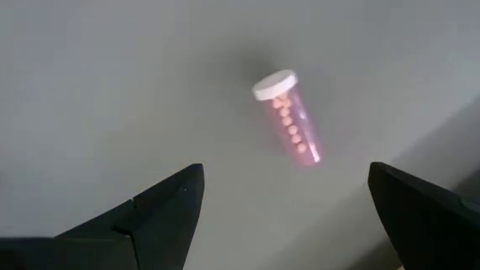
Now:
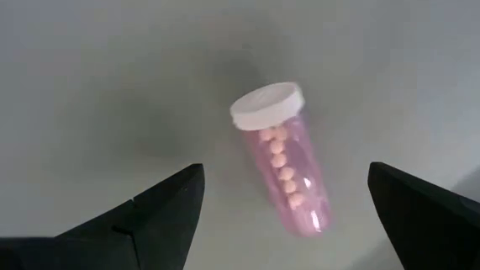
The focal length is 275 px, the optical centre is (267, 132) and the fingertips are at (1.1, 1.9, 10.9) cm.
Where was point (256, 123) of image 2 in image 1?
[267, 95]
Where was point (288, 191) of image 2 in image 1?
[295, 142]
